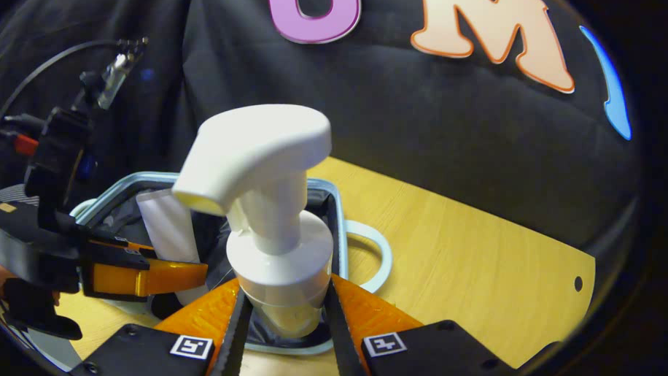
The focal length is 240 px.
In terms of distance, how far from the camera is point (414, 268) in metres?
0.356

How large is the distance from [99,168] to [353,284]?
0.982 metres

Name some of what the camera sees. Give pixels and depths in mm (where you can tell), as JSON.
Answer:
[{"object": "wooden table", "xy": [465, 261], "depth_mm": 365}, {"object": "suitcase", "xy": [334, 202], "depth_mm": 374}, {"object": "tube", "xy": [170, 231]}, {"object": "pump bottle", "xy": [279, 261], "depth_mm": 87}]

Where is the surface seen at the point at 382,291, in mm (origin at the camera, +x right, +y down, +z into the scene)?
(79, 175, 319)

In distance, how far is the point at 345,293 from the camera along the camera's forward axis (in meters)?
0.119

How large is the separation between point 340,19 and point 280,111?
543 millimetres

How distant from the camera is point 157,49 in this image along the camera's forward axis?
1.776 ft

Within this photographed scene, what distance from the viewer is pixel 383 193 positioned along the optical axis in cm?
53.1

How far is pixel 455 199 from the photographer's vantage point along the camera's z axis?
1.714 feet

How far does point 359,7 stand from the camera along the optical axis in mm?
380

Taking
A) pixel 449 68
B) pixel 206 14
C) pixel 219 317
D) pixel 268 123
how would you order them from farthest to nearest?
pixel 206 14 > pixel 449 68 > pixel 219 317 > pixel 268 123

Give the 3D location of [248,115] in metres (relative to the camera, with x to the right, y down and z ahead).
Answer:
(-0.026, -0.026, 0.066)

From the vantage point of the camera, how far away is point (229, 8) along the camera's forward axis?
0.511m

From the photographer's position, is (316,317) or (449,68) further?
(449,68)

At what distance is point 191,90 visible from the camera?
0.748 meters

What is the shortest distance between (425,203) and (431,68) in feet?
1.076

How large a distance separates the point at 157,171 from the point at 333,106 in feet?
2.476

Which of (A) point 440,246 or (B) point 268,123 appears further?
(A) point 440,246
